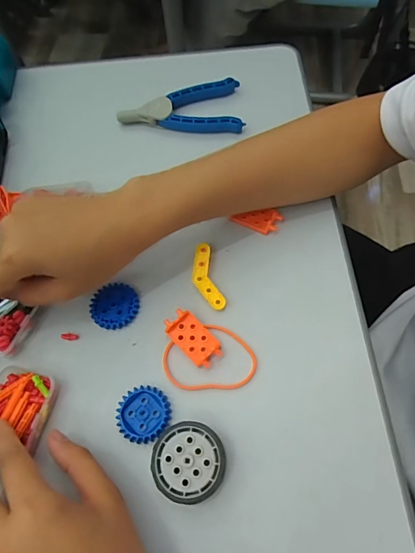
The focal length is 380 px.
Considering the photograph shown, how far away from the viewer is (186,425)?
0.268 m

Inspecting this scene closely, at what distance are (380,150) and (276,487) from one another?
0.900 feet

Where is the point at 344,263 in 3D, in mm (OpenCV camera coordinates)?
(119, -12, 332)

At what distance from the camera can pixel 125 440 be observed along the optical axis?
275 mm

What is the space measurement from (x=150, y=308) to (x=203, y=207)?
0.096m

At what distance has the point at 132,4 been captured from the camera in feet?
4.657

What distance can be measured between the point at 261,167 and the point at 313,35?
1426 mm

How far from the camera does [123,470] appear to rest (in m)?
0.265

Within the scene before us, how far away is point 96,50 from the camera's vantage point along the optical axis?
146.4cm

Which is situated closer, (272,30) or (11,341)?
(11,341)

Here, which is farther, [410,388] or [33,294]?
[410,388]

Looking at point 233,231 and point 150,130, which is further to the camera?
point 150,130

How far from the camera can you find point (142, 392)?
11.33 inches

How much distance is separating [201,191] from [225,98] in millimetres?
190

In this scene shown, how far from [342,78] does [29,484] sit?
1738 mm

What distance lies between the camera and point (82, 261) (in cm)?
26.4

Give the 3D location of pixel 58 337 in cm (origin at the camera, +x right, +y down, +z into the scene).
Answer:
(-12.2, 5.0, 31.5)

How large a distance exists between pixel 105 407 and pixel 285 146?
0.244m

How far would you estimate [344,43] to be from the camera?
4.839 ft

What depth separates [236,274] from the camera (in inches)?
12.99

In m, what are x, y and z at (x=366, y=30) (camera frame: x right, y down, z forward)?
(0.556, -0.861, 1.344)

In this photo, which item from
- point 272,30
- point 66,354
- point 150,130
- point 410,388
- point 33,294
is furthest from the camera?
point 272,30

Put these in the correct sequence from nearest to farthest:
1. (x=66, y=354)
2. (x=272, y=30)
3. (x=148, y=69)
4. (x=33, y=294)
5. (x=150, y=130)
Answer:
1. (x=33, y=294)
2. (x=66, y=354)
3. (x=150, y=130)
4. (x=148, y=69)
5. (x=272, y=30)
